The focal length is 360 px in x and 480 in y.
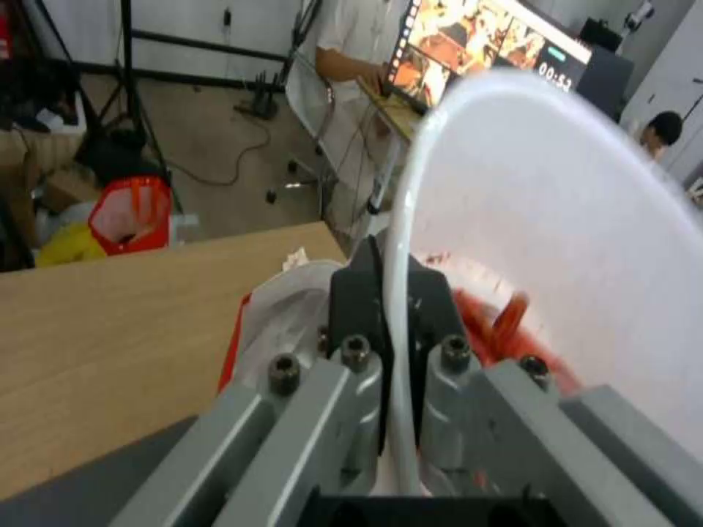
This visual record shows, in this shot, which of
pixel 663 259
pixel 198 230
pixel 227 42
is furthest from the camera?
pixel 227 42

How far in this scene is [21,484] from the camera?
37.9cm

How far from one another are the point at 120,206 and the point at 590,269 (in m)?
1.520

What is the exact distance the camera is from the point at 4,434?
399 mm

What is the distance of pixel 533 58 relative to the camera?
122.6 centimetres

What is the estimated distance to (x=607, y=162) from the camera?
0.191m

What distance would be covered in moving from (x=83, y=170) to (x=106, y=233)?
495 millimetres

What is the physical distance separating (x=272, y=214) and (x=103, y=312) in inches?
65.72

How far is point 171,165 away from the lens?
2.082 meters

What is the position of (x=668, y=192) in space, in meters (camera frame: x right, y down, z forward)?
(0.167, -0.028, 0.187)

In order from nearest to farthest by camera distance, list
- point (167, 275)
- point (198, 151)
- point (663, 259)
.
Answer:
point (663, 259) < point (167, 275) < point (198, 151)

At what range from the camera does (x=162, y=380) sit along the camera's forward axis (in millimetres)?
501

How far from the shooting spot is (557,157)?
195mm

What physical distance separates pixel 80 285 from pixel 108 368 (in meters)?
0.126

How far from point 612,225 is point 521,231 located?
4.7 cm

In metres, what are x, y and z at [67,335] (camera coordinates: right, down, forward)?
(-0.394, 0.074, 0.486)

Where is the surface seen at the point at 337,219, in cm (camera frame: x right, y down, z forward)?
(-7.9, -18.8, 201.4)

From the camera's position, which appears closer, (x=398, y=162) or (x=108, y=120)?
(x=398, y=162)

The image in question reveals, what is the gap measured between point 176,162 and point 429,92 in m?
1.563

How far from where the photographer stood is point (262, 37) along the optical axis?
2.902 metres

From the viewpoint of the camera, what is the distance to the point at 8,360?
0.441 meters

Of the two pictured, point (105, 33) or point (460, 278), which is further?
point (105, 33)

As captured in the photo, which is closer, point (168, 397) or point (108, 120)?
point (168, 397)
